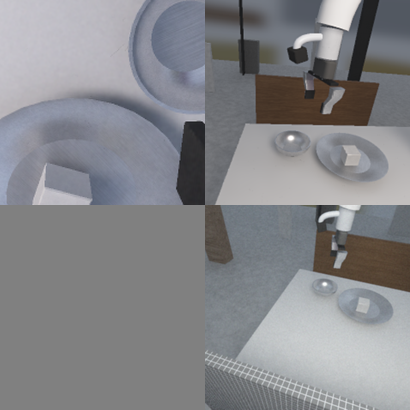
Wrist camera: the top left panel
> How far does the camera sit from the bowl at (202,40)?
About 31.2 centimetres.
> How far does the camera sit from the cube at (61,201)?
About 30.3 centimetres.
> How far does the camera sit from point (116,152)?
About 34.0 centimetres.
